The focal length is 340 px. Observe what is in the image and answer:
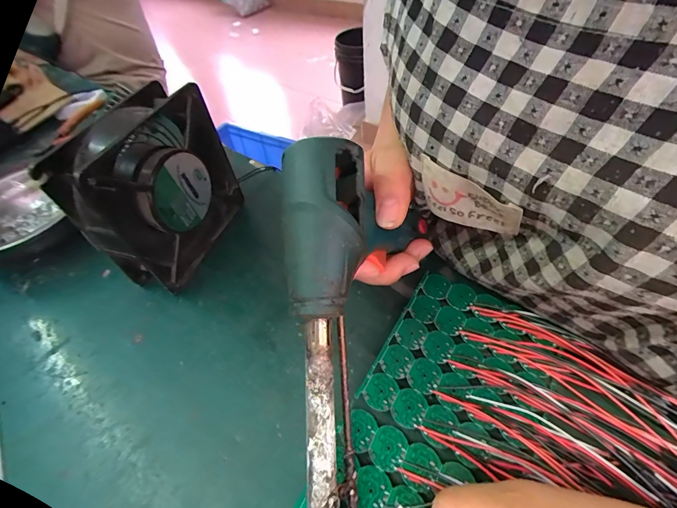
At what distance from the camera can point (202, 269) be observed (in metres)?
0.290

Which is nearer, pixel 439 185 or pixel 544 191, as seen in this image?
pixel 544 191

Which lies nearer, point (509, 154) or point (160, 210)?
point (509, 154)

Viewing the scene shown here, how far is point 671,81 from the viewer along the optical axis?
10.6 centimetres

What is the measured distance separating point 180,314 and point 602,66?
280 mm

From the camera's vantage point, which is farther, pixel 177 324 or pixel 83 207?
pixel 177 324

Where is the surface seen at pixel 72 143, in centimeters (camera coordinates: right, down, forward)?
(-16.2, -6.7, 20.7)

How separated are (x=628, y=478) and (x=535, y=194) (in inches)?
5.71

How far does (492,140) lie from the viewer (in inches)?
5.87

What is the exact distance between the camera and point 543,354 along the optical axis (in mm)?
202

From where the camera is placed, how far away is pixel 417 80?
177 mm

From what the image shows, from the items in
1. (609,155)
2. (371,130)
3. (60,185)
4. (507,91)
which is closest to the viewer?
(609,155)

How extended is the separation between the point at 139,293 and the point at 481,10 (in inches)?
11.57

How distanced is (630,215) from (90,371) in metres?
0.316

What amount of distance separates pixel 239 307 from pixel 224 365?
0.152 feet

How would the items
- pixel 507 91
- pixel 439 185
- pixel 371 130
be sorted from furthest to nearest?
pixel 371 130, pixel 439 185, pixel 507 91

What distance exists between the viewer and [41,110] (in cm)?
47.7

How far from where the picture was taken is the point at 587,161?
0.125m

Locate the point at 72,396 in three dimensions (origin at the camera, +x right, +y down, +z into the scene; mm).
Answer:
(-177, 95, 227)

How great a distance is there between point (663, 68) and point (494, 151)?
5.6cm

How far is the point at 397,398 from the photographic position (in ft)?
0.652

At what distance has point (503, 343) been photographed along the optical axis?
0.211m

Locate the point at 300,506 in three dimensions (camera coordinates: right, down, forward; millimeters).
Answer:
(-19, 124, 168)
